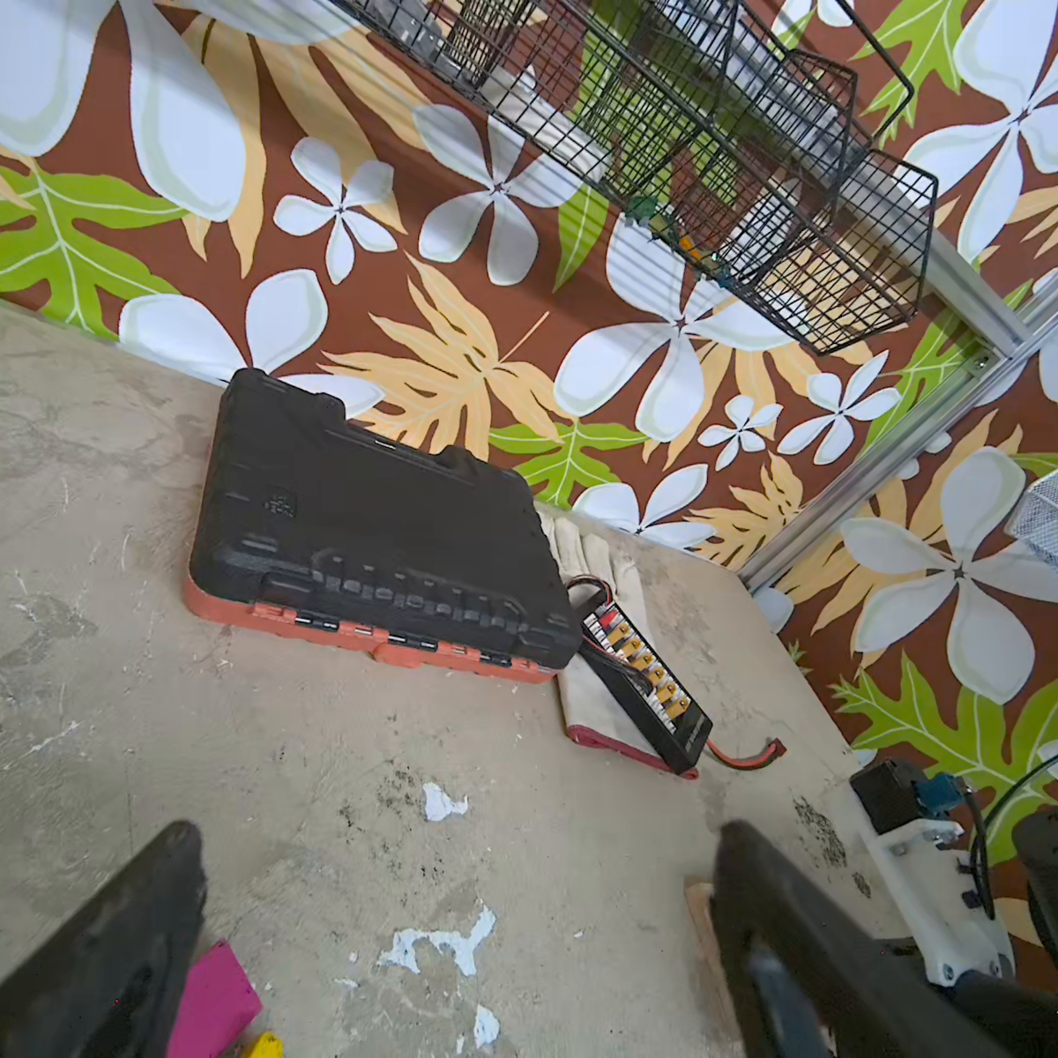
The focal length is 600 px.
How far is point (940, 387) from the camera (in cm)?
71.6
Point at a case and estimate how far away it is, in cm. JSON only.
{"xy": [371, 545], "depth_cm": 37.0}
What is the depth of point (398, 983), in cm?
27.0
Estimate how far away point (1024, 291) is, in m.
0.644
